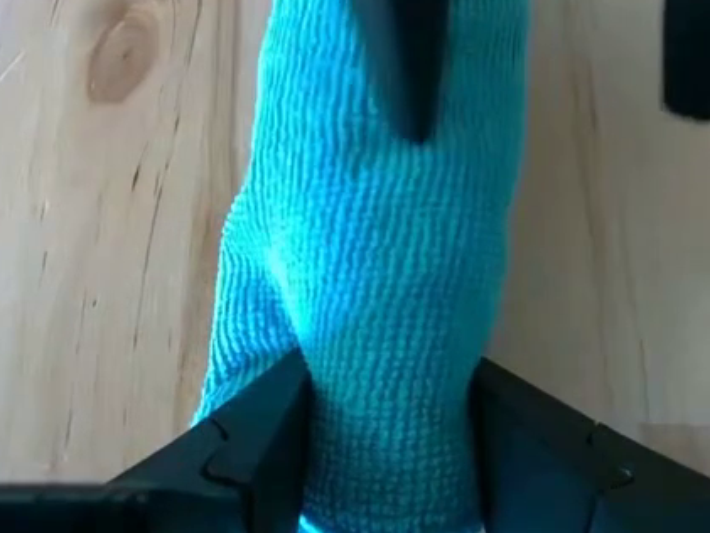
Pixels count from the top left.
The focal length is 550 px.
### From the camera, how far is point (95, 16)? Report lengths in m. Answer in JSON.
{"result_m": 0.135}

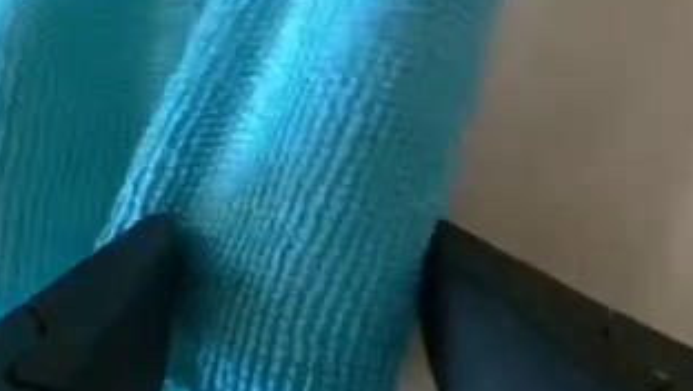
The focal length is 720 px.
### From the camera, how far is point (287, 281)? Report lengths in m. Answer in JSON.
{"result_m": 0.099}

